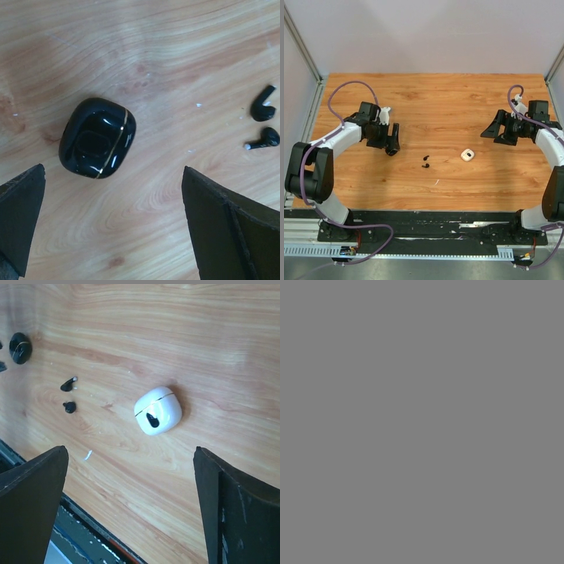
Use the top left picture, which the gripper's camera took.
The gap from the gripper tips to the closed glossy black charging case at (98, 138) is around 2.4 cm.
